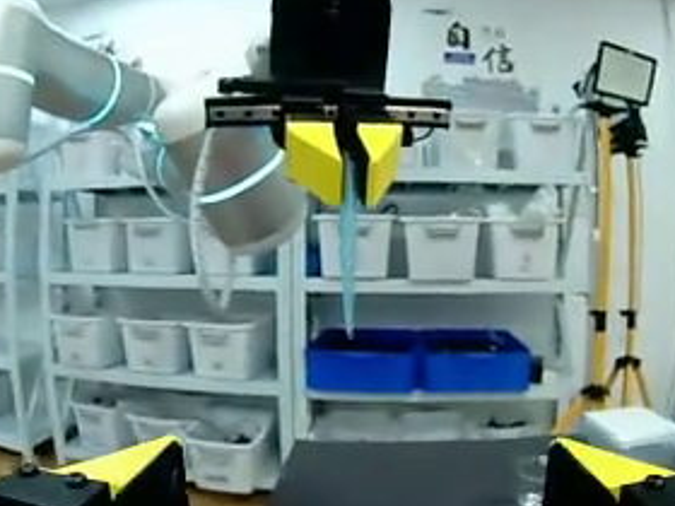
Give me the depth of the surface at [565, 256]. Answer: 7.1 ft
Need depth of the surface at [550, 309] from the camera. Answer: 7.6 ft
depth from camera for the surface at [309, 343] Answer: 6.8 ft
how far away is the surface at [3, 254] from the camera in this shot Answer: 7.1 ft
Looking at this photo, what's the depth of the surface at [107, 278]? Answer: 6.7 ft
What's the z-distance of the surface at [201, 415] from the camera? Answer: 7.0 ft
